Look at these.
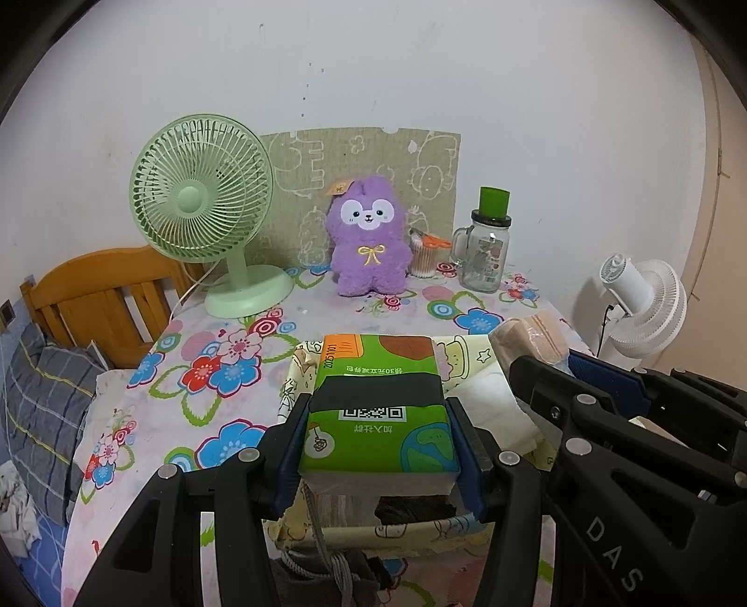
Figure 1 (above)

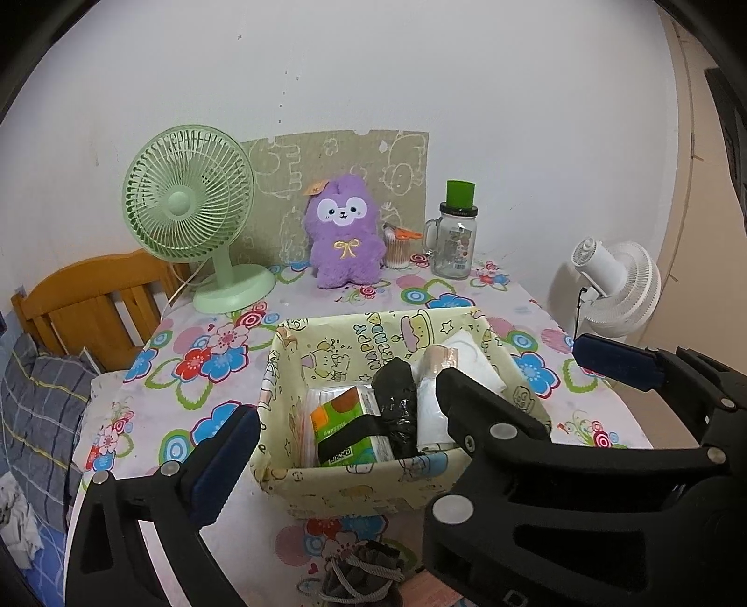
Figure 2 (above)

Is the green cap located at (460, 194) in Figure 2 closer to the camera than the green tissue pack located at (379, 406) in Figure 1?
no
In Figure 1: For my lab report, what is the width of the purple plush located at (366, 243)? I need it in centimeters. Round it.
approx. 13 centimetres
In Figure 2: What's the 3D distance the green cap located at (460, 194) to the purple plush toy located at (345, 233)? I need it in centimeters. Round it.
approx. 21 centimetres
